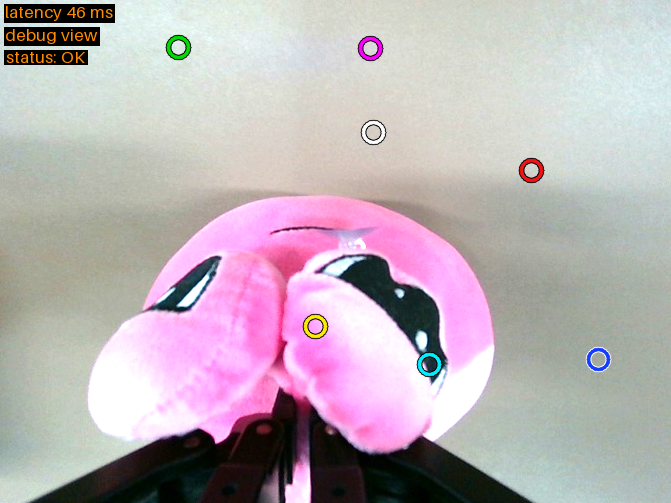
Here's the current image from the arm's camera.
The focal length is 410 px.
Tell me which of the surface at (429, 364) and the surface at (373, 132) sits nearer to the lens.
The surface at (429, 364)
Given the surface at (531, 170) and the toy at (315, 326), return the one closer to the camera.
The toy at (315, 326)
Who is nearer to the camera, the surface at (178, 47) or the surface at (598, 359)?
The surface at (178, 47)
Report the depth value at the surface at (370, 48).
Approx. 8.9 inches
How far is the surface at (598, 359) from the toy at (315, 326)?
Approx. 10.7 inches
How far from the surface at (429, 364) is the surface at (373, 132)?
Approx. 6.5 inches
